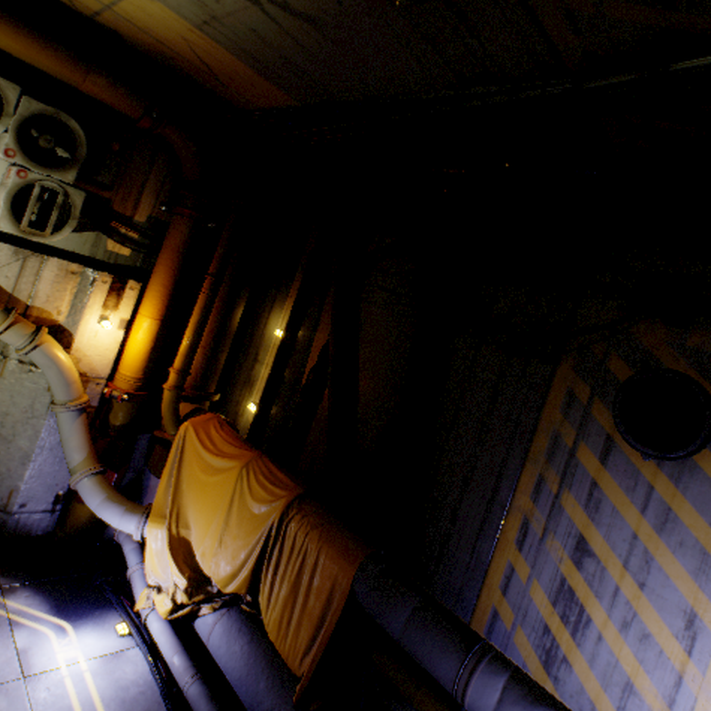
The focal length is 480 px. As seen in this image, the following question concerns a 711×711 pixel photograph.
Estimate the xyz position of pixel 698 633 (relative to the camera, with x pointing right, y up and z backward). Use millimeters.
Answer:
(2819, -2252, -4078)

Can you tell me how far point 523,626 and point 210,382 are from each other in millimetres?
5649

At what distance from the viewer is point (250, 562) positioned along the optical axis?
19.8ft

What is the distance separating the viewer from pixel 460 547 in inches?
221

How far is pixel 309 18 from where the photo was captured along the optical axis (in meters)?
4.18

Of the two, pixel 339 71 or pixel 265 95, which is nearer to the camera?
pixel 339 71

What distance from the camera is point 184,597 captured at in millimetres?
6362

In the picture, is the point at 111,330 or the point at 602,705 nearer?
the point at 602,705

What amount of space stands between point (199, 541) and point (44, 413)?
2.95 m

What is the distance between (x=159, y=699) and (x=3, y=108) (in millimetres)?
6958

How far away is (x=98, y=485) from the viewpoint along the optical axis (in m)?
6.94

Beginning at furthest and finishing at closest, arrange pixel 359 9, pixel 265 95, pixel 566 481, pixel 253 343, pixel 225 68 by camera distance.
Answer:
pixel 253 343, pixel 265 95, pixel 225 68, pixel 566 481, pixel 359 9

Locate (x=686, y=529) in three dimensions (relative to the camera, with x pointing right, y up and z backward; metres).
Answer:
(2.87, -1.47, -4.21)

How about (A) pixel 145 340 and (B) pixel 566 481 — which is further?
(A) pixel 145 340

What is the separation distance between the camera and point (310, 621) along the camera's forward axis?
5.30 metres

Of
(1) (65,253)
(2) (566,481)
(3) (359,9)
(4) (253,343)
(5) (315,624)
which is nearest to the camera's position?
(3) (359,9)

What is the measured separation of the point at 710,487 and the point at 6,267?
324 inches

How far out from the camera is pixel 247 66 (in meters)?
5.69

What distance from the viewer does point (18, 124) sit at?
223 inches

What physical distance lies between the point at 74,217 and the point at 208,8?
10.9 ft

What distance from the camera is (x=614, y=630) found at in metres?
4.49

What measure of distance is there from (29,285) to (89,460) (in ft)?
8.35

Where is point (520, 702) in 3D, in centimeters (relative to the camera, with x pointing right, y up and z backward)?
(125, -258, -386)
